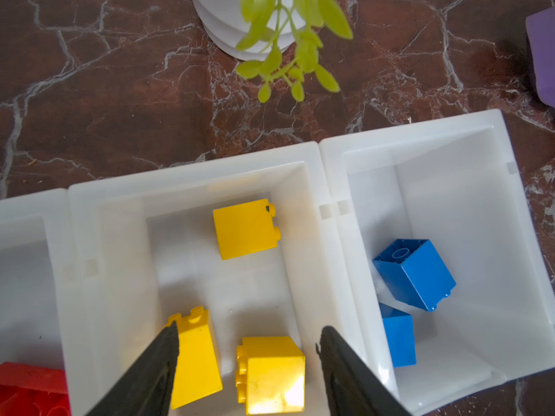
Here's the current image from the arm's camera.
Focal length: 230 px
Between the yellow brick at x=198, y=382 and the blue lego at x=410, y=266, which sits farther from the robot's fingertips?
The blue lego
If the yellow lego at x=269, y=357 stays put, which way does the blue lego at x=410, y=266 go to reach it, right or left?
Left
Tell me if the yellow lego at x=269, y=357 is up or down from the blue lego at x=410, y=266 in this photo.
Down
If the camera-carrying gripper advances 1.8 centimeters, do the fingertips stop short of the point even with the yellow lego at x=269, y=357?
Yes
